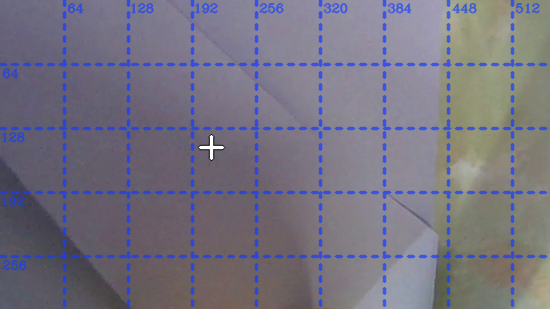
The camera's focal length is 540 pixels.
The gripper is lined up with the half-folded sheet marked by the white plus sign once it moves 1.4 centimeters left and 3.5 centimeters up.
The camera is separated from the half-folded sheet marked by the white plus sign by 7.4 centimeters.
